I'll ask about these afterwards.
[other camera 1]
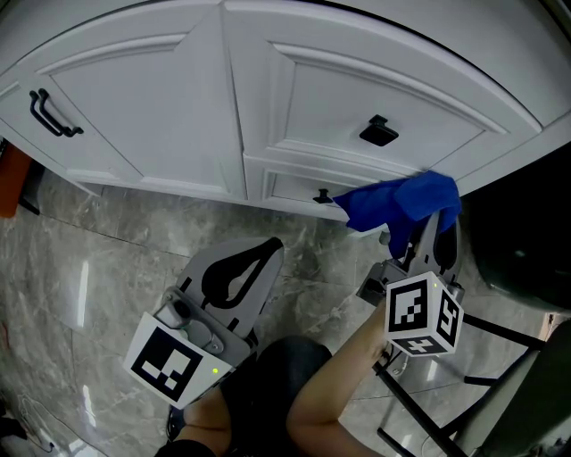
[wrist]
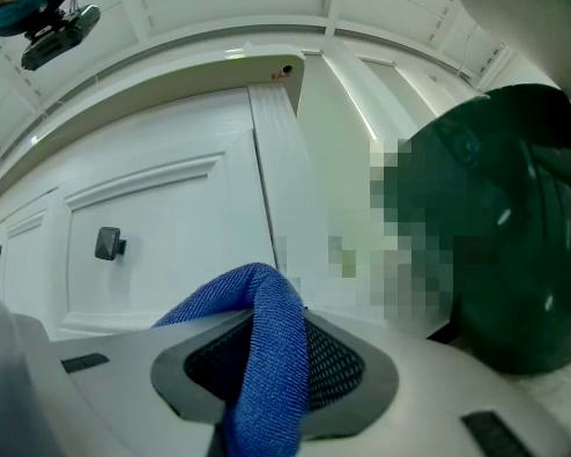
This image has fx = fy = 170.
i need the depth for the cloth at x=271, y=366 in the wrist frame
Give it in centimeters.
7.3 centimetres from the camera.
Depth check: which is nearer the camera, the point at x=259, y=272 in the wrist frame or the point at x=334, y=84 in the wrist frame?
The point at x=259, y=272 in the wrist frame sits closer.
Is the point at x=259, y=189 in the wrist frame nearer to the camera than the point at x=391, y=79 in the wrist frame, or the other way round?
The point at x=259, y=189 in the wrist frame is in front.
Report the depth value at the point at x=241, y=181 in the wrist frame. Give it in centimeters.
Its depth is about 15.8 centimetres.
